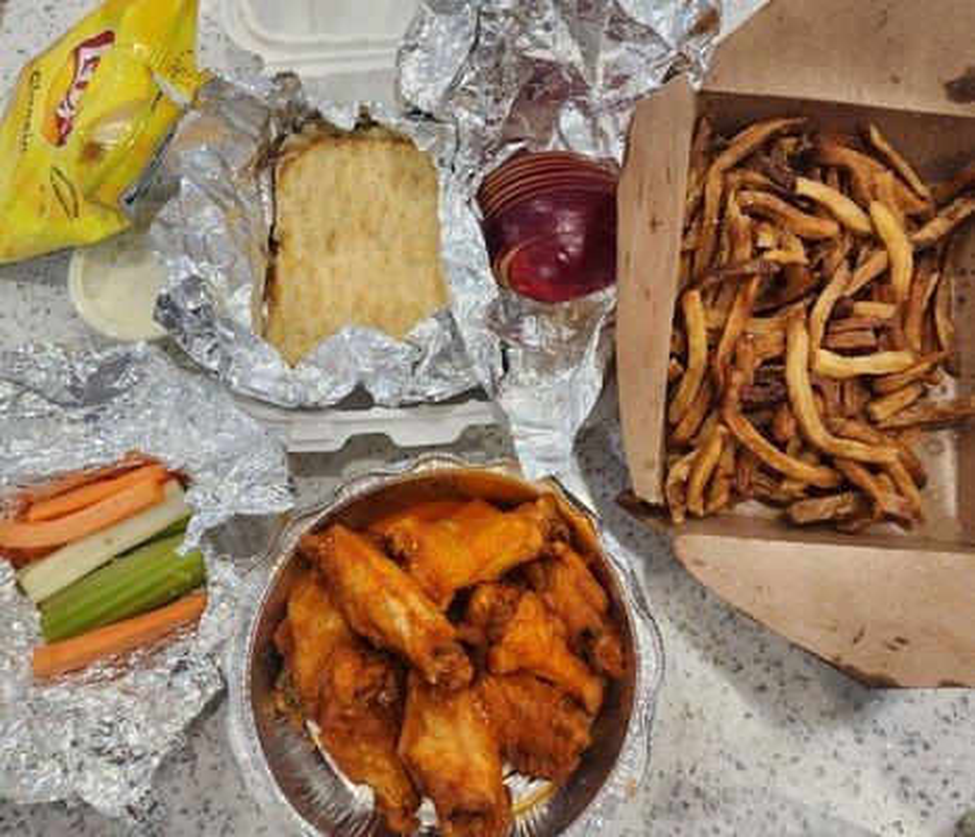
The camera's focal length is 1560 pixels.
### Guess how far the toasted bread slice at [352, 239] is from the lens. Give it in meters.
0.886 meters.

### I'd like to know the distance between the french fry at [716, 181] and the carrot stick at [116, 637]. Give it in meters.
0.412 meters.

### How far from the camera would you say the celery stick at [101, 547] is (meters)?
0.856 meters.

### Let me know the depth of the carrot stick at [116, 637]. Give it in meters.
0.841 meters.

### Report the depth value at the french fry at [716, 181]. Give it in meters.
0.867 meters.

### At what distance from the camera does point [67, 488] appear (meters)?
0.866 meters.

